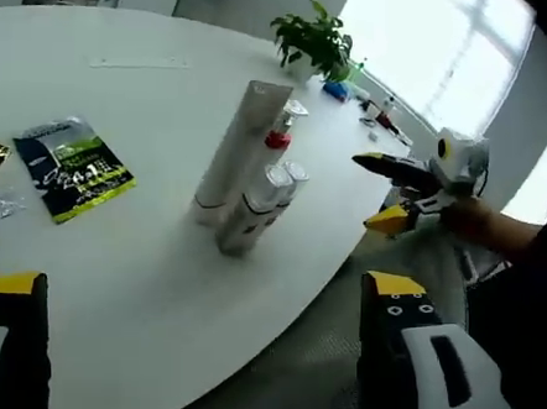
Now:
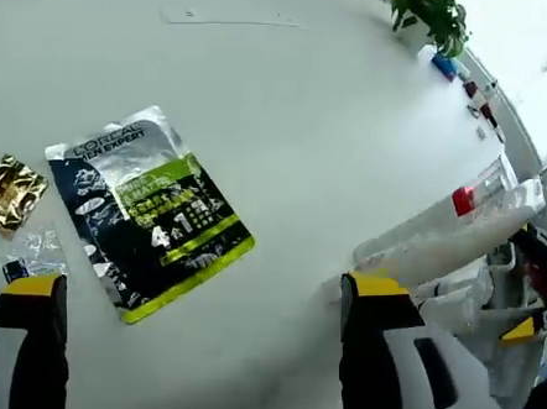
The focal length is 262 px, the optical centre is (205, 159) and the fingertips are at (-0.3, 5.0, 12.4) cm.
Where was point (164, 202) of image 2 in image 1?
[81, 159]
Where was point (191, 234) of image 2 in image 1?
[97, 175]
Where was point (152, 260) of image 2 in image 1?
[74, 188]
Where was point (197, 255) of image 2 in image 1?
[101, 186]
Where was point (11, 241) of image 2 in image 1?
out of view
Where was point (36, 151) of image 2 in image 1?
[4, 134]
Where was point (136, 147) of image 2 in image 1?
[66, 133]
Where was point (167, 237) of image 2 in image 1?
[82, 176]
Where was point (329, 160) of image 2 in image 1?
[193, 144]
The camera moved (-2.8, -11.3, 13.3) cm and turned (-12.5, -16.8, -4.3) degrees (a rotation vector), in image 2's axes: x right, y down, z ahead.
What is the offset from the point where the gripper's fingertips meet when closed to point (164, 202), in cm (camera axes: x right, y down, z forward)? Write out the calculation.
In image 1: (81, 159)
Lens distortion: small
With the camera's turn undone = (81, 159) rotated by (12.5, 16.8, 4.3) degrees = (166, 97)
Disparity in y = 97 − 202 = -105 px
Pixels from centre = 97 − 159 = -62 px
Depth = (focal length × move down − pixels from centre × move ahead) / disparity = (262 × (-11.3) − (-62) × 13.3) / (-105) = (-2960.6 − (-824.6)) / (-105) = -2136 / (-105) = 20.3 cm
Right of the camera = (x − centre x) × depth / focal length = (164 − 205) × 20.3 / 262 = -3.2 cm
Down from the camera = (y − centre y) × depth / focal length = (202 − 159) × 20.3 / 262 = 3.3 cm
Offset = (right, down, depth) − fingertips = (-3.2, 3.3, 20.3) − (-0.3, 5.0, 12.4) = (-2.9, -1.7, 7.9) cm
Would closing now pinch that exact spot? no
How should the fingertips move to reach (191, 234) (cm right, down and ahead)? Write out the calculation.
In image 1: (97, 175)
Lens distortion: small
With the camera's turn undone = (97, 175) rotated by (12.5, 16.8, 4.3) degrees = (180, 113)
Disparity in y = 113 − 234 = -121 px
Pixels from centre = 113 − 159 = -46 px
Depth = (focal length × move down − pixels from centre × move ahead) / disparity = (262 × (-11.3) − (-46) × 13.3) / (-121) = (-2960.6 − (-611.8)) / (-121) = -2348.8 / (-121) = 19.4 cm
Right of the camera ≈ -1.1 cm
Down from the camera ≈ 5.7 cm
Offset = (right, down, depth) − fingertips = (-1.1, 5.7, 19.4) − (-0.3, 5.0, 12.4) = (-0.8, 0.7, 7.0) cm
Would closing now pinch that exact spot? no
